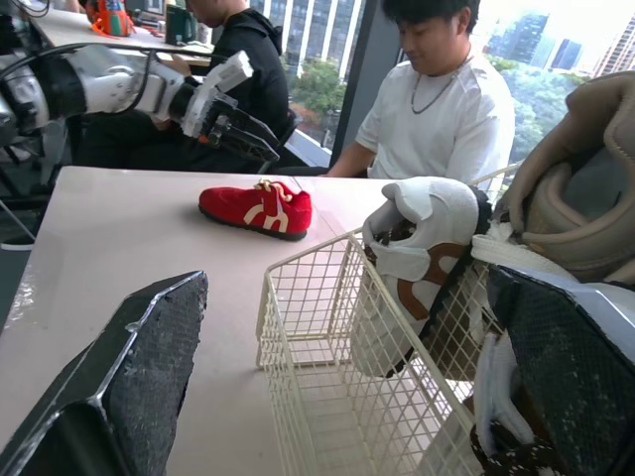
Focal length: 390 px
Q1. Can you tell how far the spot at (306, 360) is from the camera (centimeters)? A rough figure will do. Tell me briefly.
A1. About 37 centimetres.

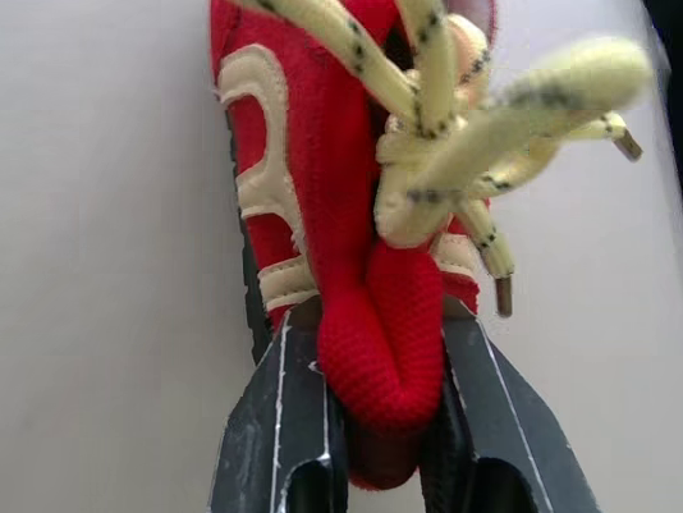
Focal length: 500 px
Q2. Can you tell how far the spot at (169, 246) is from the camera (centimeters)? A rough figure will do. Tell me briefly.
A2. About 12 centimetres.

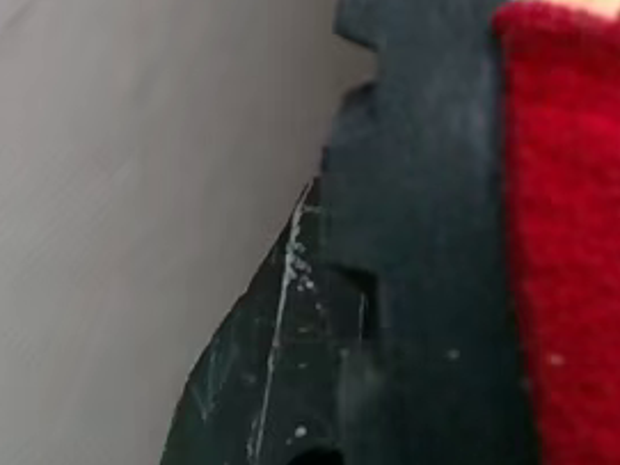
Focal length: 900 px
Q3. Can you tell how far the spot at (383, 321) is from the camera (centimeters)? A rough figure will do. Tell me briefly.
A3. About 6 centimetres.

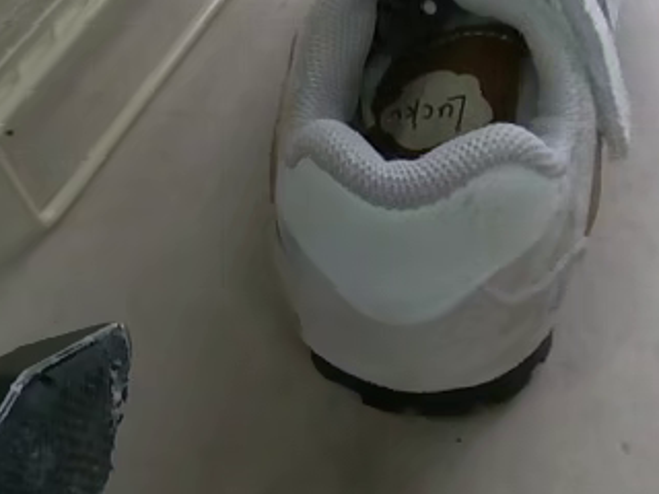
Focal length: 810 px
Q4. Can you tell how far the spot at (233, 468) is from the camera (centimeters)? A rough figure will do. Tell me briefly.
A4. About 16 centimetres.

